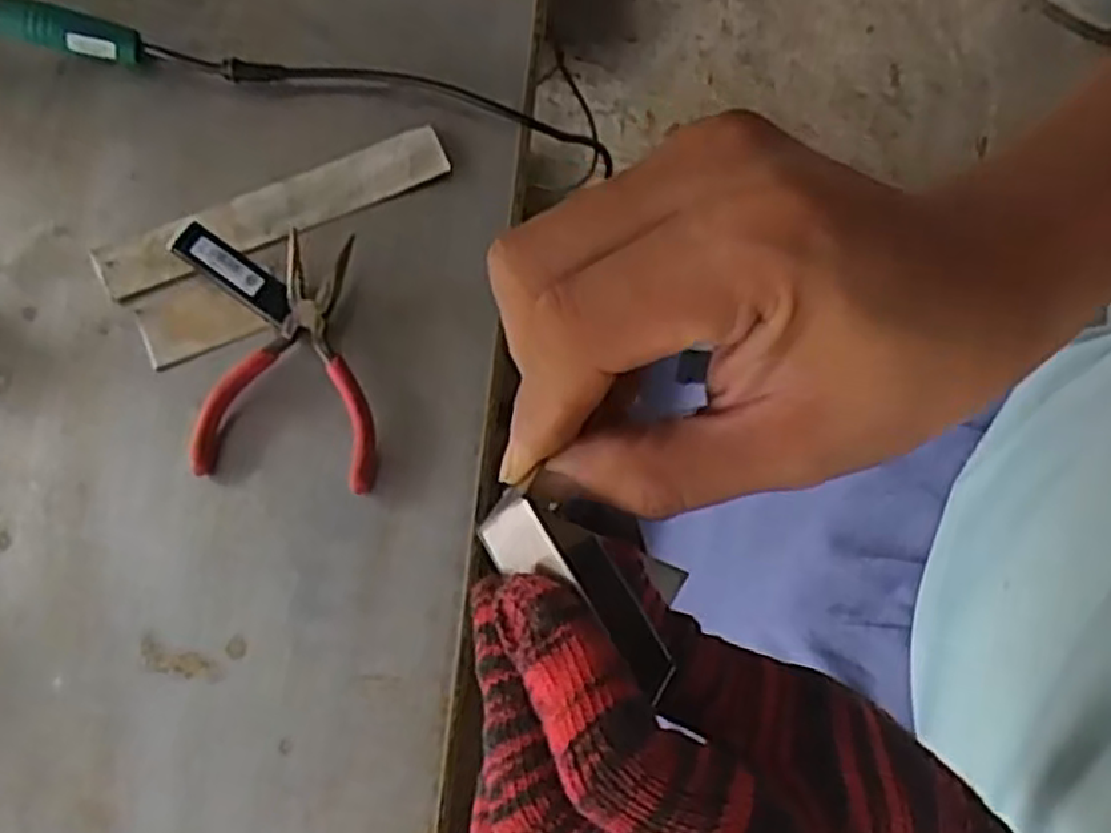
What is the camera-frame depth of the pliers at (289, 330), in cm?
55.6
